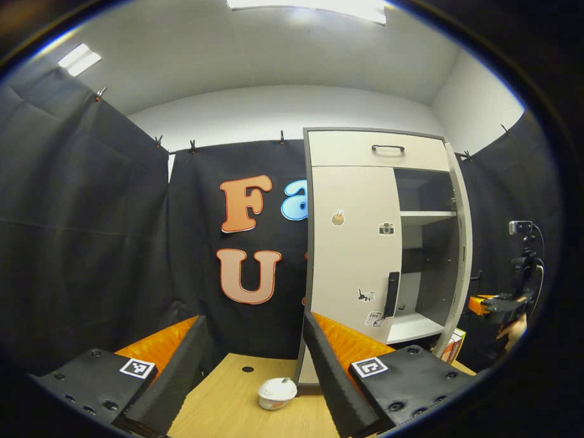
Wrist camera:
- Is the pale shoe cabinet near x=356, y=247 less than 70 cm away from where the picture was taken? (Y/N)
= Y
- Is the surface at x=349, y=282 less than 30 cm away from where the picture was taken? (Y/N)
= N
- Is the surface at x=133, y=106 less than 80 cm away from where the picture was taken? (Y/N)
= N
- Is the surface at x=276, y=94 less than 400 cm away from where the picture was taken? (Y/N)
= Y
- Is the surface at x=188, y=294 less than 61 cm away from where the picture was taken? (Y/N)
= N
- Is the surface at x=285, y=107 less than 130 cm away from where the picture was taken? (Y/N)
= N
